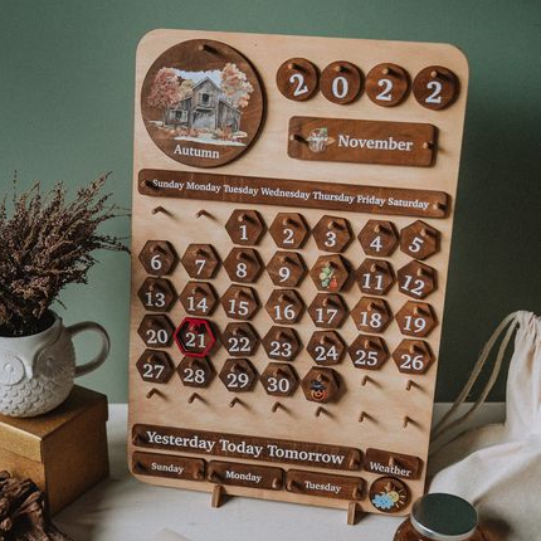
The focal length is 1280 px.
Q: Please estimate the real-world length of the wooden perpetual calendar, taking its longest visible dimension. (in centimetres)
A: about 41.6 cm
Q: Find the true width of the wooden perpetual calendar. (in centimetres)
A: about 28.3 cm
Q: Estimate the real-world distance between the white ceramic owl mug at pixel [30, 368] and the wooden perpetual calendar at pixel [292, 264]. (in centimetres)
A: about 25.1 cm
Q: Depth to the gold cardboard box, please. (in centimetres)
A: about 115.3 cm
